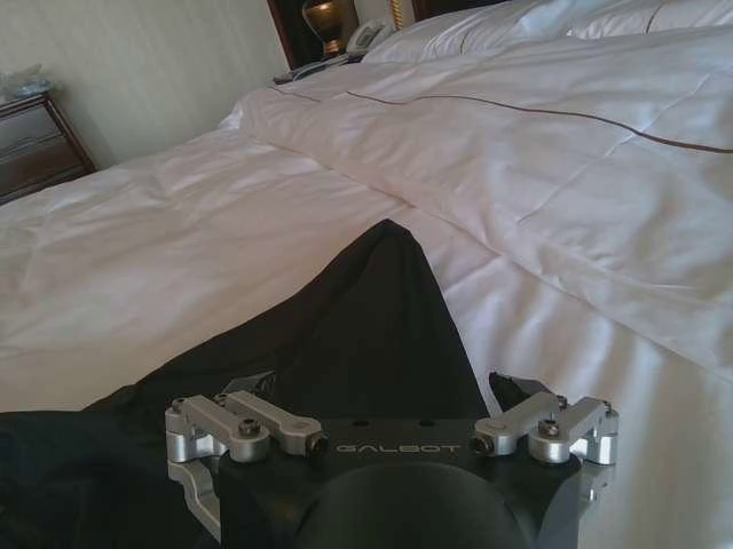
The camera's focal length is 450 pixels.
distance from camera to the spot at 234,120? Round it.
Around 153 cm
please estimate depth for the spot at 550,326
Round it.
Around 33 cm
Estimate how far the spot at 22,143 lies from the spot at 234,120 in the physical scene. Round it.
Around 171 cm
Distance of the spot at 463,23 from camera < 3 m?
Yes
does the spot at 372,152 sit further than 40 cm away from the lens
Yes
